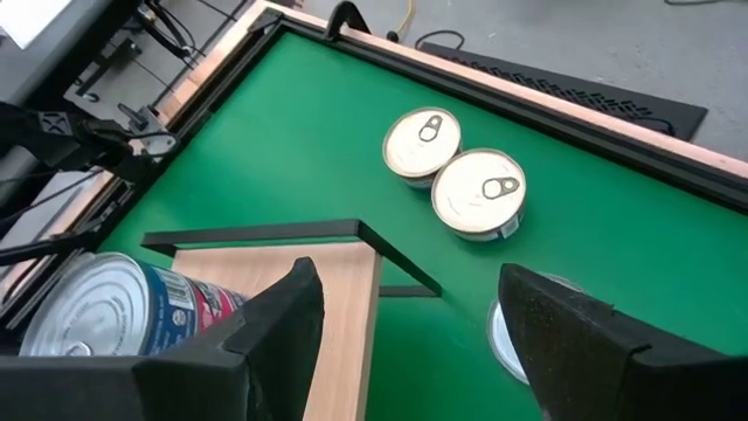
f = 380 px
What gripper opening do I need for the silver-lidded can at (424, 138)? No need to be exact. I'd put it at 3 inches.
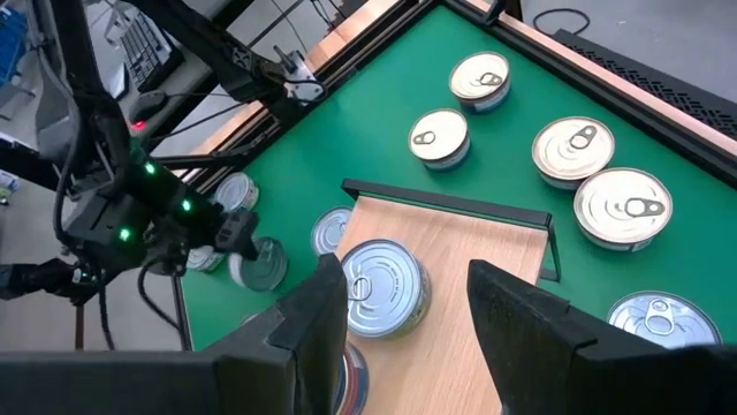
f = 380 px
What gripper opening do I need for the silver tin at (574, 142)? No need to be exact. I'd put it at 4 inches.
